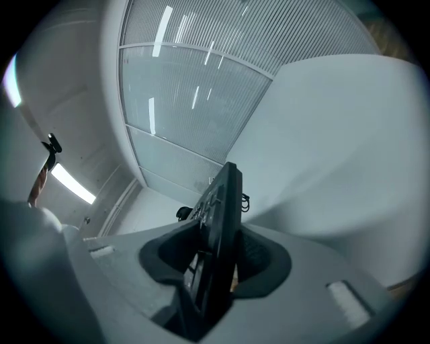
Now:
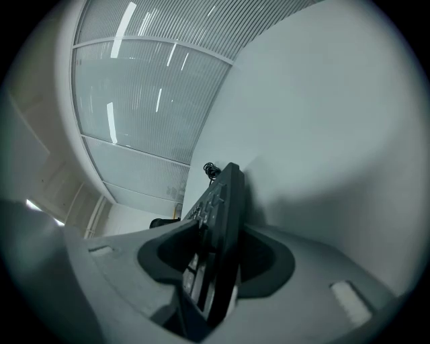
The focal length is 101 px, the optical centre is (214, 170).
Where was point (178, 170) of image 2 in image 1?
[209, 167]
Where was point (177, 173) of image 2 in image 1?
[207, 169]
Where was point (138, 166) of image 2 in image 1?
[172, 158]
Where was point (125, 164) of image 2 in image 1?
[161, 154]
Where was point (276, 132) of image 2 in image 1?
[296, 157]
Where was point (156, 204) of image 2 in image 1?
[182, 194]
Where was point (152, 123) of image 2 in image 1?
[191, 123]
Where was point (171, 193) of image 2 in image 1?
[198, 186]
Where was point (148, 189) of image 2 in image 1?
[178, 179]
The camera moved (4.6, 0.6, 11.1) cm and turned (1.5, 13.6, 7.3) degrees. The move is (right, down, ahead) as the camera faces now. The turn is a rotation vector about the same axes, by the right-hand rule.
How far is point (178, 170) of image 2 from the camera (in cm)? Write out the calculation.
In image 1: (209, 167)
Lens distortion: small
Without the rotation = (209, 167) rotated by (-1.5, -13.6, -7.3) degrees = (184, 172)
Disparity in x = 184 - 178 = 6 px, too small to triangulate
Estimated depth ≈ 130.1 cm
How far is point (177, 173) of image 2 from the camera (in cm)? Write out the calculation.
In image 1: (207, 169)
Lens distortion: small
Without the rotation = (207, 169) rotated by (-1.5, -13.6, -7.3) degrees = (182, 174)
Disparity in x = 182 - 177 = 5 px, too small to triangulate
Estimated depth ≈ 133.7 cm
